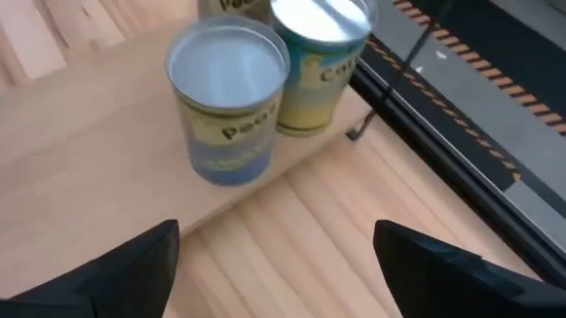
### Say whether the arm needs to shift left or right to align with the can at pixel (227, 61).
left

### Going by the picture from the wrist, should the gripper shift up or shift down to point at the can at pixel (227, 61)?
up

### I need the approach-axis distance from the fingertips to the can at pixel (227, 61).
9.4 cm

